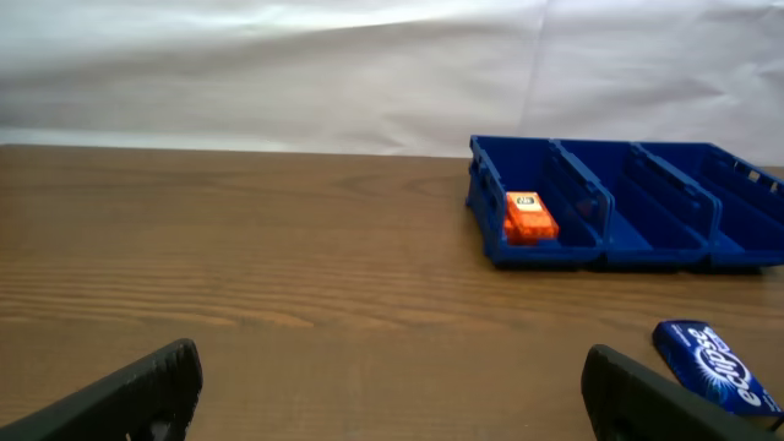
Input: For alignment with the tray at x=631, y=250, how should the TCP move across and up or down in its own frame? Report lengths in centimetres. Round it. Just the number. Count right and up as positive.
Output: [21, -11]
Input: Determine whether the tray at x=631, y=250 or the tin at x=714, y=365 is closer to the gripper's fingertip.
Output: tin
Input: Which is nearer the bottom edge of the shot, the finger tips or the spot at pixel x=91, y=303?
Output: the finger tips
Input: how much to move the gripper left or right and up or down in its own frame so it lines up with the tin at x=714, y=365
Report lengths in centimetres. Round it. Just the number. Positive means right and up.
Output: [22, -13]
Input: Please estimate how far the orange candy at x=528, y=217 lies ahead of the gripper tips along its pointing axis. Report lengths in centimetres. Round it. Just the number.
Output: 28
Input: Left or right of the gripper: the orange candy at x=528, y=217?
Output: right
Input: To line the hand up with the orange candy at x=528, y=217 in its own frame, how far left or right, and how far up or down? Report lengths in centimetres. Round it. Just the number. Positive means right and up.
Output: [12, -9]
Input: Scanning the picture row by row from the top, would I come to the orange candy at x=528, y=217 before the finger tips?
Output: yes
